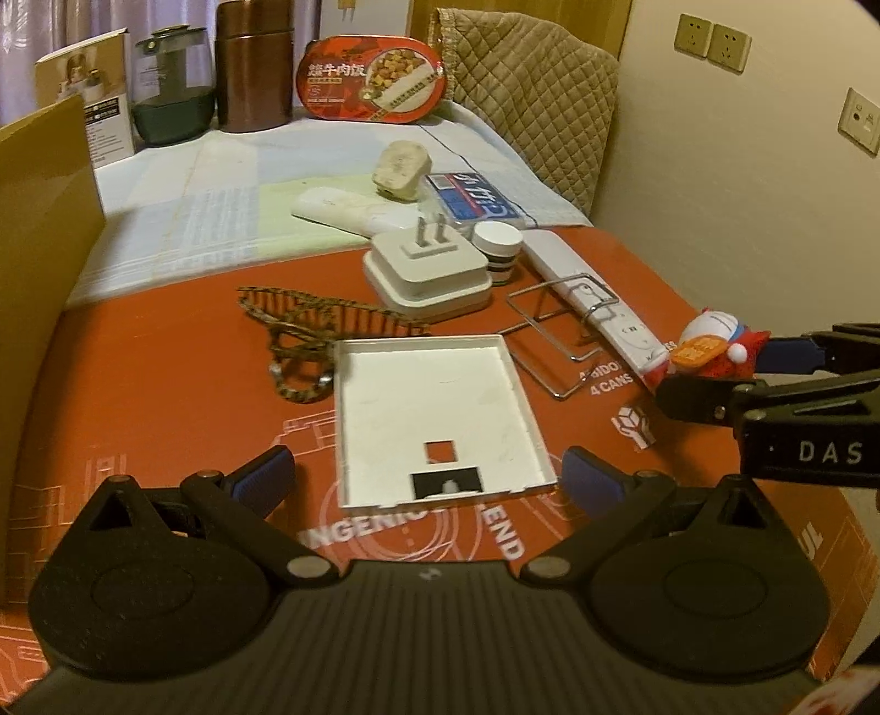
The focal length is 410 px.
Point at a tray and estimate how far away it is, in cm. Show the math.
Pixel: (435, 421)
Edge pixels: (335, 425), (533, 416)
Apparent size = √((533 − 335)² + (425 − 416)²) = 198 px
True size ≈ 8.8 cm
Distance from the camera = focal length × true size / apparent size = 410 × 8.8 / 198 = 18.2 cm
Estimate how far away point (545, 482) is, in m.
0.16
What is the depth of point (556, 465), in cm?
17.0
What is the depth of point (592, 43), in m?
0.63
